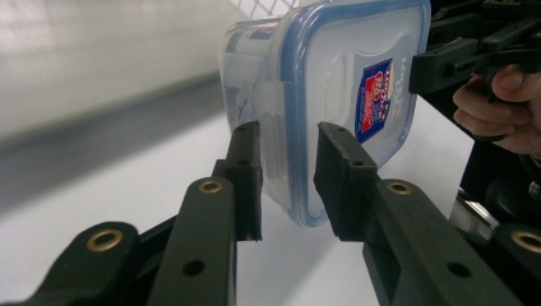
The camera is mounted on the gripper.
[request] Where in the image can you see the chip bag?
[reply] Chip bag not visible.
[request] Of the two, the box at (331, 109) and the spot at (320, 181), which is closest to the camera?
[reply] The spot at (320, 181).
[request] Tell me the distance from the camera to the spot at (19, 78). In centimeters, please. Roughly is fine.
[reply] Around 20 cm.
